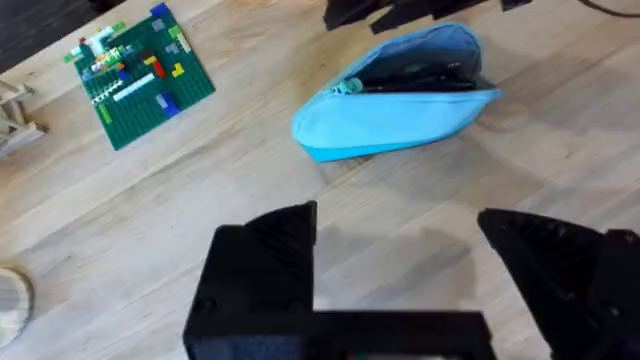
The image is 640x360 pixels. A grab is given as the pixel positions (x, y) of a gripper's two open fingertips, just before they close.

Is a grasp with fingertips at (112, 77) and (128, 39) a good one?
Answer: No

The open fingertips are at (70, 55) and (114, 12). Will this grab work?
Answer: No

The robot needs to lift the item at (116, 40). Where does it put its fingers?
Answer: [[103, 88], [146, 40]]

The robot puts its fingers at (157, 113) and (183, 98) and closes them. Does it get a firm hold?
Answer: Yes

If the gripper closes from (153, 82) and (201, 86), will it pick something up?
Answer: No

